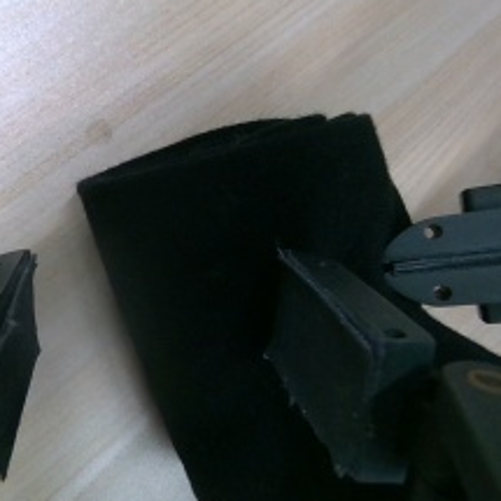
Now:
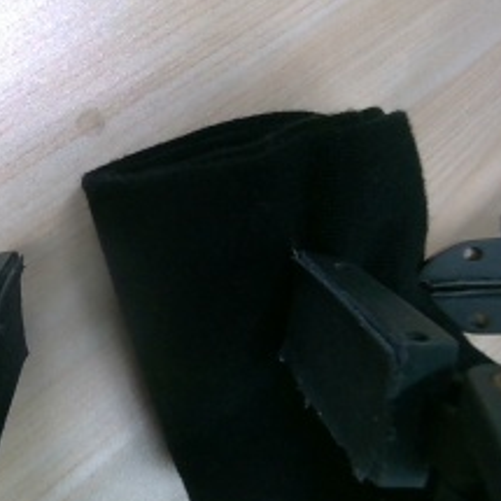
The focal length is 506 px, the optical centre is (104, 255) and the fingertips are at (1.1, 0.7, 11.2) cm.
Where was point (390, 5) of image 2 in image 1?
[368, 10]
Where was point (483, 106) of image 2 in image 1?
[461, 97]
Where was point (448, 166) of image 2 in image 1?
[432, 155]
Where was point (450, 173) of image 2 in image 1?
[434, 162]
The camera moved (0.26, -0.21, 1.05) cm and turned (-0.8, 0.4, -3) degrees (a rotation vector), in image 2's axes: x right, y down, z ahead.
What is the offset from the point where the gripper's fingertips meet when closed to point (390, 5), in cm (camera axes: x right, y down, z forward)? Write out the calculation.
Match in image 1: (368, 10)
Lens distortion: small
Corrected for the turn = (368, 10) rotated by (0.8, -0.4, 3) degrees = (378, 16)
Parallax in x = 378 − 390 = -12 px
Pixels from centre = 378 − 104 = 274 px
Depth = (focal length × move right − pixels from centre × move ahead) / parallax = (506 × 0.26 − 274 × 1.05) / (-12) = (131.56 − 287.7) / (-12) = -156.14 / (-12) = 13.0 cm
Right of the camera = (x − centre x) × depth / focal length = (390 − 104) × 13.0 / 506 = 7.3 cm
Down from the camera = (y − centre y) × depth / focal length = (5 − 255) × 13.0 / 506 = -6.4 cm
Offset = (right, down, depth) − fingertips = (7.3, -6.4, 13.0) − (1.1, 0.7, 11.2) = (6.2, -7.1, 1.8) cm
Between the fingers? no
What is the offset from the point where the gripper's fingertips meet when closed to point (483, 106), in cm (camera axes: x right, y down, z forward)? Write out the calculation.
Match in image 1: (461, 97)
Lens distortion: small
Corrected for the turn = (461, 97) rotated by (0.8, -0.4, 3) degrees = (465, 109)
Parallax in x = 465 − 483 = -18 px
Pixels from centre = 465 − 104 = 361 px
Depth = (focal length × move right − pixels from centre × move ahead) / parallax = (506 × 0.26 − 361 × 1.05) / (-18) = (131.56 − 379.05) / (-18) = -247.49 / (-18) = 13.7 cm
Right of the camera ≈ 10.4 cm
Down from the camera ≈ -4.1 cm
Offset = (right, down, depth) − fingertips = (10.4, -4.1, 13.7) − (1.1, 0.7, 11.2) = (9.3, -4.8, 2.5) cm
Between the fingers? no
